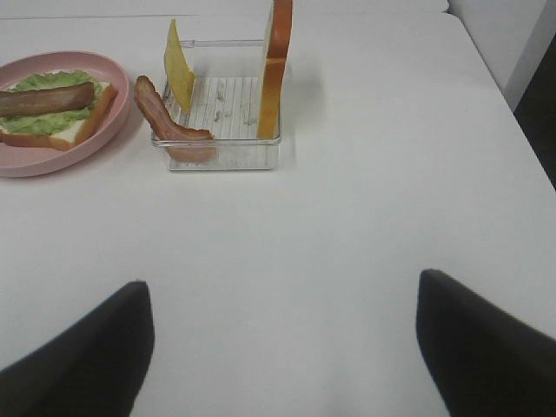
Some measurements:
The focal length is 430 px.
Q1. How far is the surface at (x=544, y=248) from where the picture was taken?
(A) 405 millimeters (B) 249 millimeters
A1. (A) 405 millimeters

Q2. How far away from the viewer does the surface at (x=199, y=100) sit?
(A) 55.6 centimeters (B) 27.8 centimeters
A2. (A) 55.6 centimeters

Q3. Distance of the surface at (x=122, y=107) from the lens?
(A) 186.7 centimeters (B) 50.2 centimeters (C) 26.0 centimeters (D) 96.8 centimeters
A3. (B) 50.2 centimeters

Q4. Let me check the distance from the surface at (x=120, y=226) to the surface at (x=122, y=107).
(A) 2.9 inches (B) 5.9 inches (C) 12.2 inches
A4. (B) 5.9 inches

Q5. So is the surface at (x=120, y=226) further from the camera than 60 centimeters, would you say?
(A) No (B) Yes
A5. (A) No

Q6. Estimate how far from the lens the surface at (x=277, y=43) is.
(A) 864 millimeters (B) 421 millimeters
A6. (B) 421 millimeters

